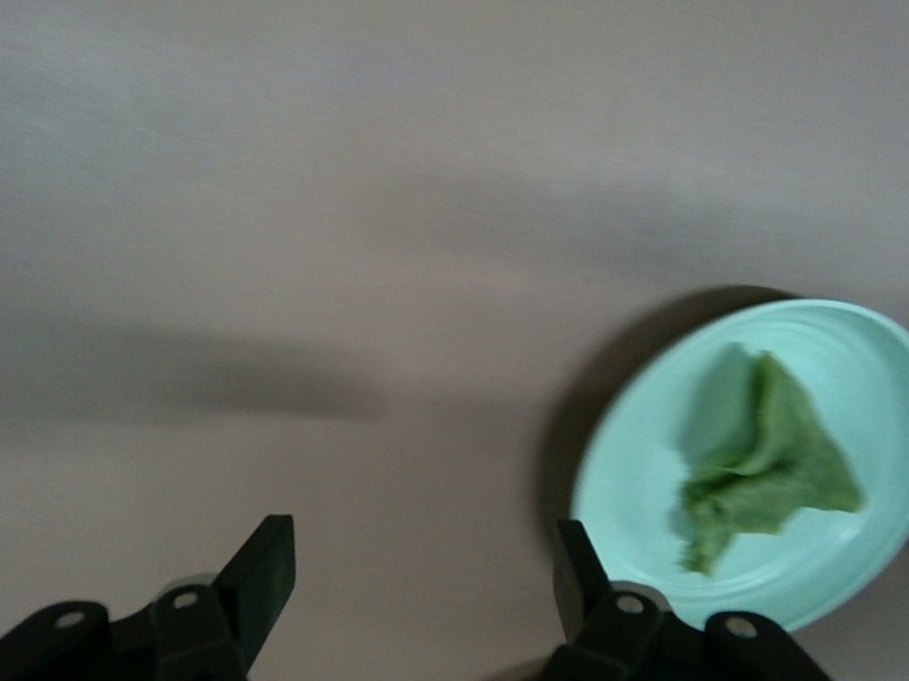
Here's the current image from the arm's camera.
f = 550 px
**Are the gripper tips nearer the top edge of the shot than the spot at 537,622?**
Yes

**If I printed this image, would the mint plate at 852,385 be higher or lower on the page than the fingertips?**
Higher

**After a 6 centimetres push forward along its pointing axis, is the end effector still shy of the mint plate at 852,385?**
Yes

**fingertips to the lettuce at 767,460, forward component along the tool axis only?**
10.1 centimetres

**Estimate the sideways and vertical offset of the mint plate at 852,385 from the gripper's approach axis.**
Right by 20.4 centimetres, up by 3.4 centimetres

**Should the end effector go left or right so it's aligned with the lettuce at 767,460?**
Right

